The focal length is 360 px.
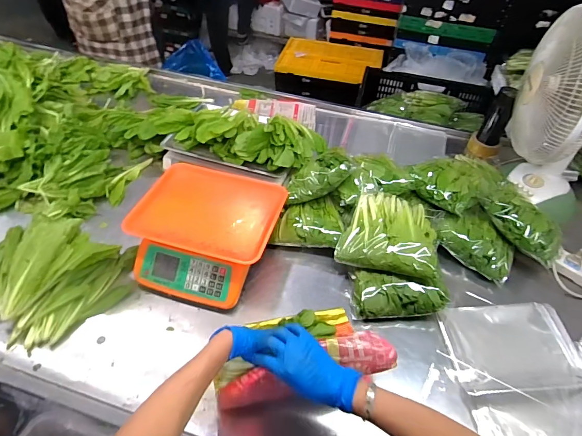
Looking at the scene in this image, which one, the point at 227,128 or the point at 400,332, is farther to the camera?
the point at 227,128

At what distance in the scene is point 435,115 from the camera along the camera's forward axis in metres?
1.22

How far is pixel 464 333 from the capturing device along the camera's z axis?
702 millimetres

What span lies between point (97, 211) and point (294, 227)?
1.619 ft

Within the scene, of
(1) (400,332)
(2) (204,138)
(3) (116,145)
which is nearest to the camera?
(1) (400,332)

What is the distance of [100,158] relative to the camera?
951mm

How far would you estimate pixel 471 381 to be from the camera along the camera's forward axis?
0.65 metres

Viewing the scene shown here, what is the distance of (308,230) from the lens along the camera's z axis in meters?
0.81

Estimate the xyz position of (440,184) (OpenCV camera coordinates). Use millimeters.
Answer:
(350, -78, 810)

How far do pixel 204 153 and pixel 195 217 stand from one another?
225mm

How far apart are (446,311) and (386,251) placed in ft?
0.56

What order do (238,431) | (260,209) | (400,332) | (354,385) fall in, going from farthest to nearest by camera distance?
(260,209) > (400,332) > (238,431) > (354,385)

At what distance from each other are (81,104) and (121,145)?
184 mm

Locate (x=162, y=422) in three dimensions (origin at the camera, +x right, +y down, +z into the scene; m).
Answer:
(-0.146, 0.233, 0.429)

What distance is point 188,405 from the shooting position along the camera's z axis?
1.525ft

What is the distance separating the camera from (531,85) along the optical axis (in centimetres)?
78.1

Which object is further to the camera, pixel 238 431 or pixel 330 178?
pixel 330 178

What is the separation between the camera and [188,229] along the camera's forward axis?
0.74 meters

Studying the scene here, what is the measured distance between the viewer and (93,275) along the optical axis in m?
0.75

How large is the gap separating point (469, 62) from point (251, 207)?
45.21 inches

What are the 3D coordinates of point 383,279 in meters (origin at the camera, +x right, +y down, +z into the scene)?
(0.189, 0.123, 0.725)

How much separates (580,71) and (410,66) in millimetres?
857

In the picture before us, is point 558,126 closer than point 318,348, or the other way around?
point 318,348
